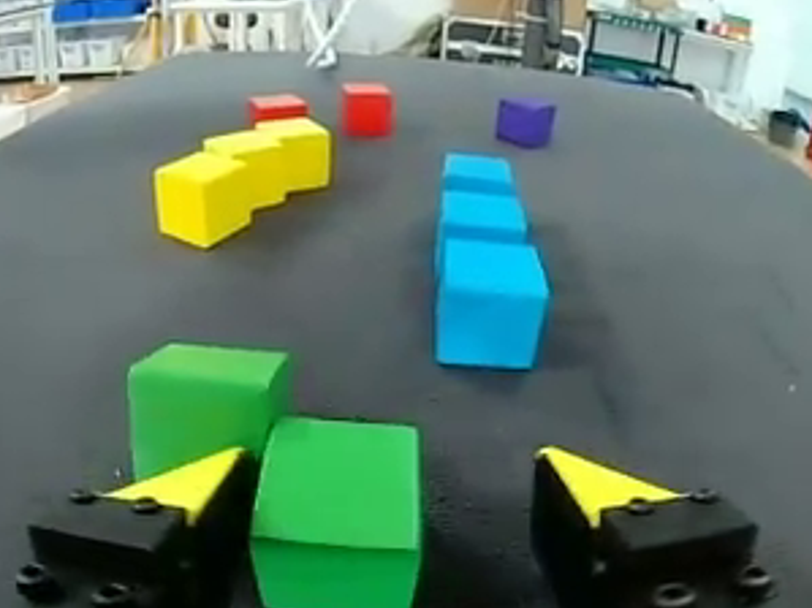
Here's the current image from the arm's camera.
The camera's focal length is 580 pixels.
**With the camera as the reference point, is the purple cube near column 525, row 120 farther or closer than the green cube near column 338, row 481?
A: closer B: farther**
B

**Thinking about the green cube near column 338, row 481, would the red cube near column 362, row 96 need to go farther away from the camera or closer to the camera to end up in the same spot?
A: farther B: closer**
B

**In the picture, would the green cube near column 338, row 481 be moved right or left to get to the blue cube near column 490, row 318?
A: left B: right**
B

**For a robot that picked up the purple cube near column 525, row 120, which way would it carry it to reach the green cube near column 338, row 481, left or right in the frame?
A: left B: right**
A

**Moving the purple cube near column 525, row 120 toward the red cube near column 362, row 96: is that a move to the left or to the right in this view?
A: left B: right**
A

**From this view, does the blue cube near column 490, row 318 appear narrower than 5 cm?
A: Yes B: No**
A

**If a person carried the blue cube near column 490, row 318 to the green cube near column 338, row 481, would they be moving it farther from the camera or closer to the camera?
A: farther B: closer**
B

